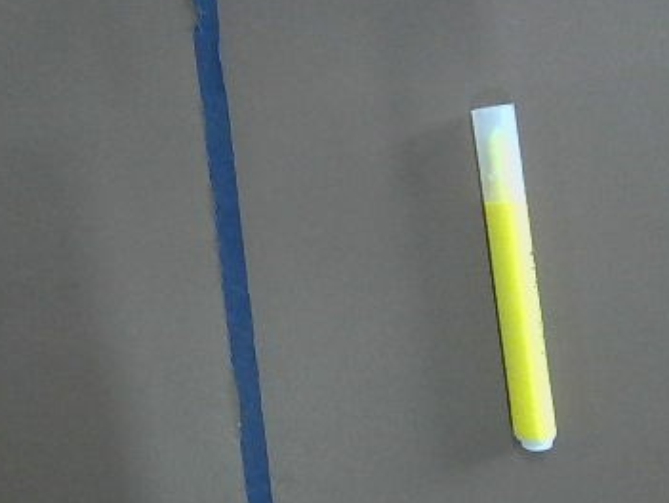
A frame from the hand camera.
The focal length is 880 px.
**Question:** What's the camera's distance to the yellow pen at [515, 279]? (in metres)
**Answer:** The depth is 0.343 metres.

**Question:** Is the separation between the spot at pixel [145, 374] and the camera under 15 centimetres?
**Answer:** Nope.

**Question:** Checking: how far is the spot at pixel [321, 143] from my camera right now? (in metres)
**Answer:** It's roughly 0.335 metres from the lens.

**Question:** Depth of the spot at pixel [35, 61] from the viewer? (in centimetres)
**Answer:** Maybe 31.9 centimetres.

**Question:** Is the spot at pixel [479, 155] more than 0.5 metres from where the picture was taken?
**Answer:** Nope.

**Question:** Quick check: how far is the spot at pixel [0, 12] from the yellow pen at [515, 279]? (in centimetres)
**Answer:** I'd say 21.8 centimetres.

